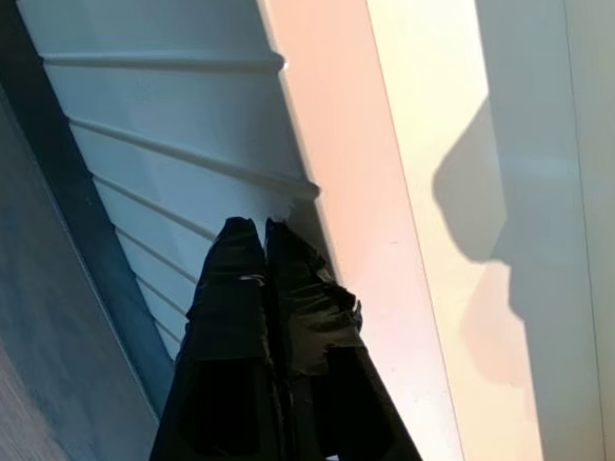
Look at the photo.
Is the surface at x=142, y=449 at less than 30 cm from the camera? No
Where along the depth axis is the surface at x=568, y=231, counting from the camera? From the lens, the surface at x=568, y=231 is about 33.6 cm away.
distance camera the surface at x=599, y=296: The range from the camera to the surface at x=599, y=296 is 35.6 cm.
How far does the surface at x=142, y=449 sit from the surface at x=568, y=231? Taking depth into account, the surface at x=568, y=231 and the surface at x=142, y=449 are 41.3 cm apart.
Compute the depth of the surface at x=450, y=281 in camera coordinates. The depth at the surface at x=450, y=281 is 31.0 cm.
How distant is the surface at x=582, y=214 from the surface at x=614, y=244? The vector from the surface at x=614, y=244 to the surface at x=582, y=214 has a length of 2.0 cm.
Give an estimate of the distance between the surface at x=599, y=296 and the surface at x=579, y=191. The 3D distance between the surface at x=599, y=296 and the surface at x=579, y=191 comes to 5.9 cm.
